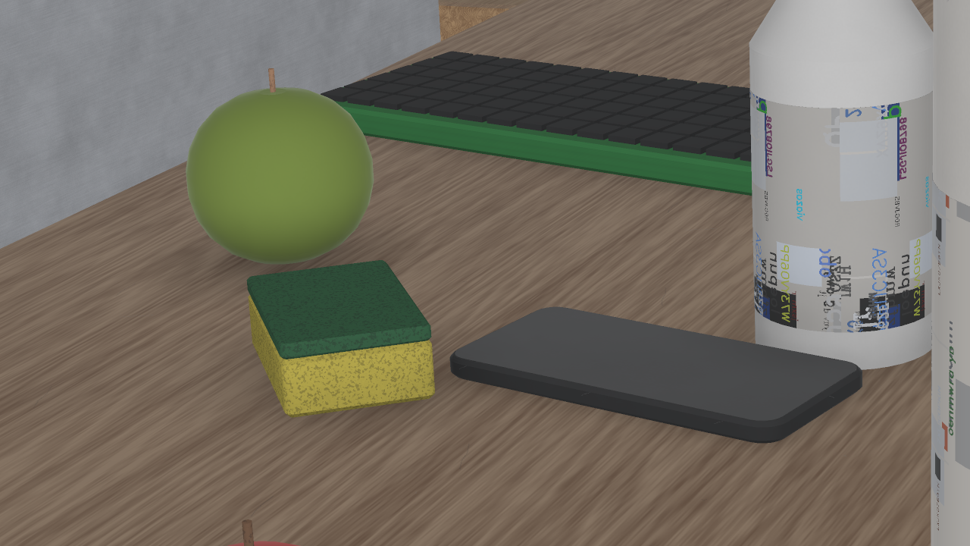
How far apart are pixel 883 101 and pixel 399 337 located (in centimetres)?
19.5

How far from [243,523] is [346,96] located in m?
0.697

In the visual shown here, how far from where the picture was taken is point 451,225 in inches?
42.94

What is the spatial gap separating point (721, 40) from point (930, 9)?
0.479ft

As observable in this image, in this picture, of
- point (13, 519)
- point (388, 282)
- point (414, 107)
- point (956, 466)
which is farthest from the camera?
point (414, 107)

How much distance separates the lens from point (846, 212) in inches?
34.12

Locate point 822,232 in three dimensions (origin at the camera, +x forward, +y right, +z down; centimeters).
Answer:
(87.1, 12.4, -1.5)

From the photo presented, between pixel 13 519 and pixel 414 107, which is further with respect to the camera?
pixel 414 107

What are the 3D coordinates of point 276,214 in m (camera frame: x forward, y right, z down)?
(1.009, -0.088, -0.025)

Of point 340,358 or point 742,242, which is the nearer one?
point 340,358

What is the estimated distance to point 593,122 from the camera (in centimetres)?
119.1

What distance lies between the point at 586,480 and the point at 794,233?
139mm

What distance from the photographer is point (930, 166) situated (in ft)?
2.881

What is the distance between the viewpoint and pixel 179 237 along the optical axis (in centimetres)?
109.6

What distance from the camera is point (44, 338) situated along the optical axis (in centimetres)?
97.0

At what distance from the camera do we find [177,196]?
1.162 metres

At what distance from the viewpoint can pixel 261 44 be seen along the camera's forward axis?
1823 mm
